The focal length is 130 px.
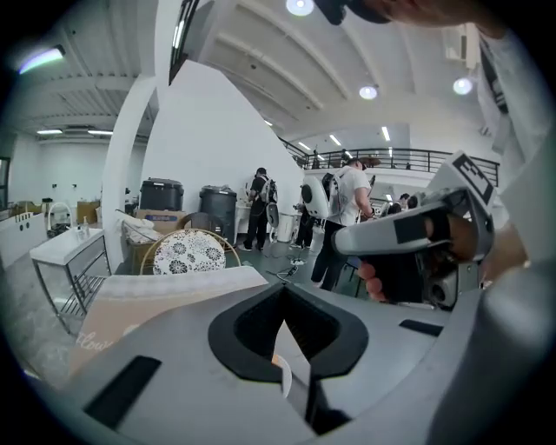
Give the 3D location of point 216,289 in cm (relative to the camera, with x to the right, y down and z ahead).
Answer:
(-22.4, 24.1, 40.2)

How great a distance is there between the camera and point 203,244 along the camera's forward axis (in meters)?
0.72

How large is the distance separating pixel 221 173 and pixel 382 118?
252.93 inches

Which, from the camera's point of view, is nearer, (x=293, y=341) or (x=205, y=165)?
(x=293, y=341)

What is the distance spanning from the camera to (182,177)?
195.9cm

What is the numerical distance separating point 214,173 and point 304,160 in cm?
516.3

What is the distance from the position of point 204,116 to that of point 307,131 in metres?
6.02

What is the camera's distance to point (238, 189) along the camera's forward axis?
2735 millimetres

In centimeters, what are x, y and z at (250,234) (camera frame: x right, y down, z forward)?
(-55.0, 23.8, 233.7)

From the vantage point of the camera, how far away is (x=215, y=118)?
2.02 m

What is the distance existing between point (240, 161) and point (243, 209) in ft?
3.44

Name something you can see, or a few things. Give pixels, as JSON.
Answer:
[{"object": "plate", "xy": [284, 379]}]

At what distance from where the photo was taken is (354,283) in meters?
1.76

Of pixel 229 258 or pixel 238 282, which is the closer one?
pixel 238 282

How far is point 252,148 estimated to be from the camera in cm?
271.9

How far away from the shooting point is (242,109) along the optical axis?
2.31 m

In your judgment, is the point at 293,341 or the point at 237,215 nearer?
the point at 293,341

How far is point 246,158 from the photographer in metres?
2.69
